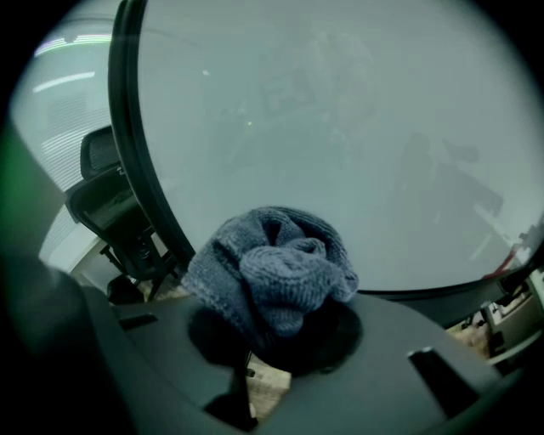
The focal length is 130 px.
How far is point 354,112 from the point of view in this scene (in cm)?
5.1

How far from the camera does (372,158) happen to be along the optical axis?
61 mm

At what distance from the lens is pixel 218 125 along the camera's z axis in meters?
0.074

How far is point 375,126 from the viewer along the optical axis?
0.052m

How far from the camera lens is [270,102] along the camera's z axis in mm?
61

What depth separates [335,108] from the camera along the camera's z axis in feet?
0.174

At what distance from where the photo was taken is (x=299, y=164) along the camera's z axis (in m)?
0.073
